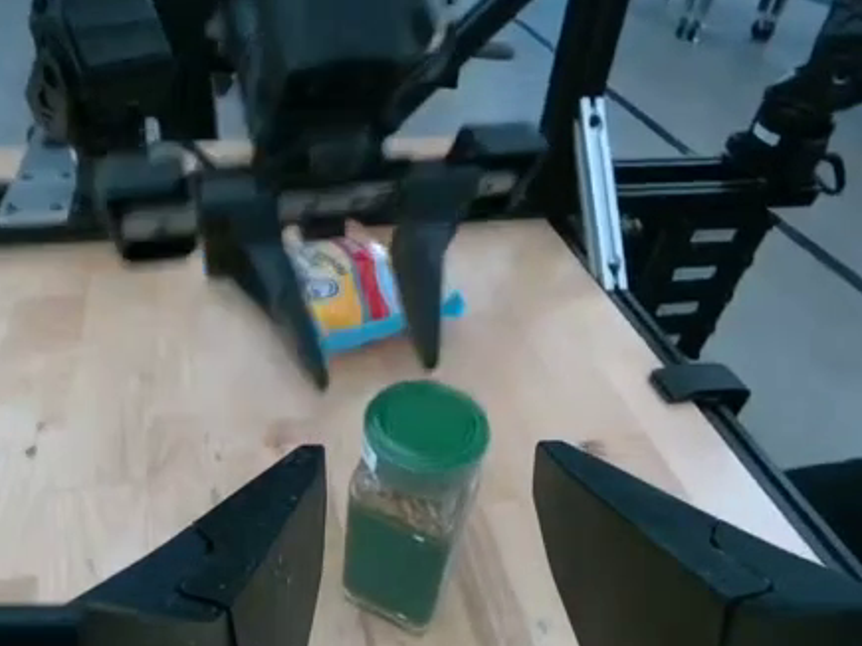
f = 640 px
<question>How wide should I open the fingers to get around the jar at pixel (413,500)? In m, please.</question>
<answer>0.04 meters</answer>
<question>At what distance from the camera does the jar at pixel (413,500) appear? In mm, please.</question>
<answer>223 millimeters</answer>
